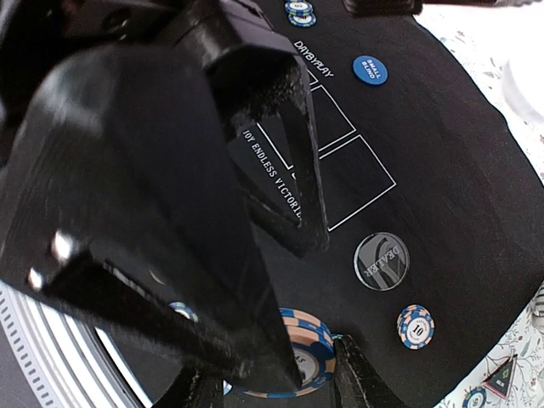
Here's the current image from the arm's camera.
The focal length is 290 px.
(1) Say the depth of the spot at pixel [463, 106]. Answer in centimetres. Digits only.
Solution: 33.7
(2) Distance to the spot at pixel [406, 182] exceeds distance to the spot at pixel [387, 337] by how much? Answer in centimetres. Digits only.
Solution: 4.1
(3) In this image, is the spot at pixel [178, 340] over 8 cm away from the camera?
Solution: no
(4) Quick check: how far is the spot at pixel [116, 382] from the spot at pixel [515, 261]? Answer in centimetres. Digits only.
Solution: 50.5
